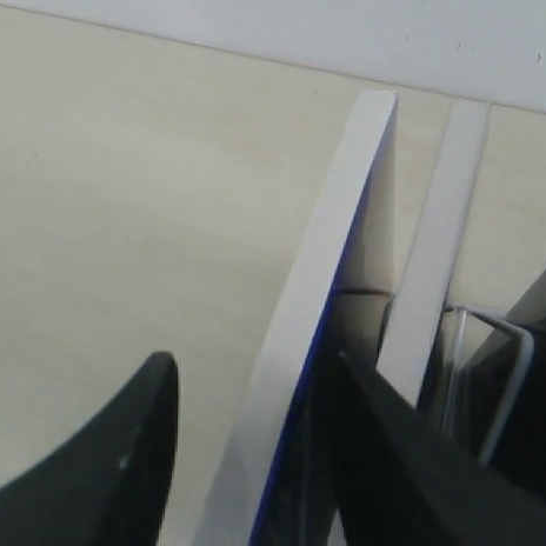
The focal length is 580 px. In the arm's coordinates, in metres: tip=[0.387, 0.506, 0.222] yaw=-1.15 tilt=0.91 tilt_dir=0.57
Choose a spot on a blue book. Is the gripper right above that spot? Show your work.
Blue book: pixel (293, 311)
Spot straight below the gripper: (266, 411)
Error right in the picture ≈ 0.007 m
Error up in the picture ≈ 0.025 m
Picture right, in the arm's axes = (cos(yaw), sin(yaw)) = (cos(-1.15), sin(-1.15)) = (0.408, -0.913)
Picture up, in the arm's axes = (-sin(yaw), cos(yaw)) = (0.913, 0.408)
Move = error right · picture right + error up · picture up = 0.007 · (0.408, -0.913) + 0.025 · (0.913, 0.408) = (0.026, 0.004) m
New position = tip + move = (0.387, 0.506) + (0.026, 0.004) = (0.413, 0.510) m
Distance to move = √(0.026² + 0.004²) = 0.026 m
Lined up (within 0.02 m)? 0.026 ≥ 0.02, so no
